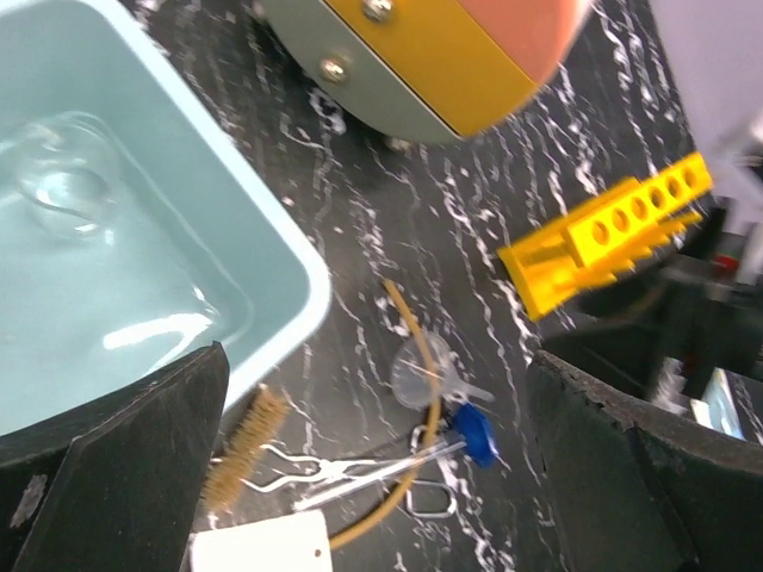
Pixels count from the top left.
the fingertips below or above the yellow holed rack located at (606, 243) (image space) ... below
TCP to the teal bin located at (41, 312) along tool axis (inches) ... 5
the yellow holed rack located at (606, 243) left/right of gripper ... right
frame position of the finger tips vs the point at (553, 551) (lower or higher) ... higher
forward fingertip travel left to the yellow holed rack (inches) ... 10
